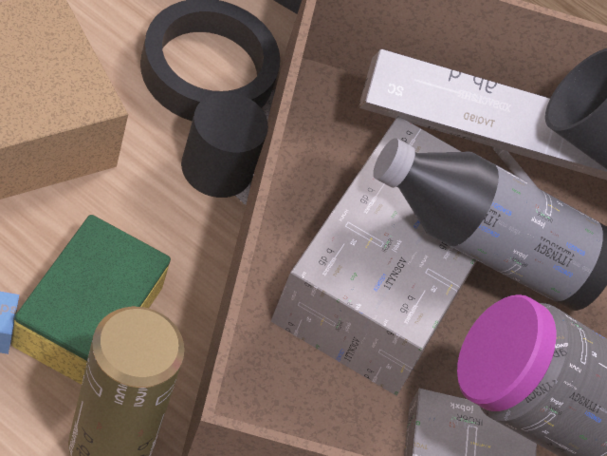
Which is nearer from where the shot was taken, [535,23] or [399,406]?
[399,406]

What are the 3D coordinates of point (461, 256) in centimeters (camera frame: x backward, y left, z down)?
(-113.2, -10.6, 1.9)

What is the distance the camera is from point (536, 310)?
975mm

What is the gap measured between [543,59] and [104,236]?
35.8 centimetres

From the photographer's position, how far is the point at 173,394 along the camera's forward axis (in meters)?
1.100

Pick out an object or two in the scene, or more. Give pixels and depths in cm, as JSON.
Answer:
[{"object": "cylinder", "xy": [224, 144], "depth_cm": 115.6}]

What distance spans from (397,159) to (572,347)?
18.7cm

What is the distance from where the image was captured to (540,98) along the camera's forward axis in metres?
1.174

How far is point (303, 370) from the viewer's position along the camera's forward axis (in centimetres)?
112.9

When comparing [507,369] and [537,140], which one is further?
[537,140]

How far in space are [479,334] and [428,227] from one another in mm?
123

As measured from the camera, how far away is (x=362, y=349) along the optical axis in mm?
1115

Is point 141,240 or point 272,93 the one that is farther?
point 272,93

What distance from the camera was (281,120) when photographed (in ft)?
3.590

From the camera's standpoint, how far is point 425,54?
1.259m

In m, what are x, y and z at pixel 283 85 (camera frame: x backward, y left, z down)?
(-1.145, 0.014, -0.097)

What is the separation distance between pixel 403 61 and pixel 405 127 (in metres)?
0.049

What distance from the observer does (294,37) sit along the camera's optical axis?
46.78 inches
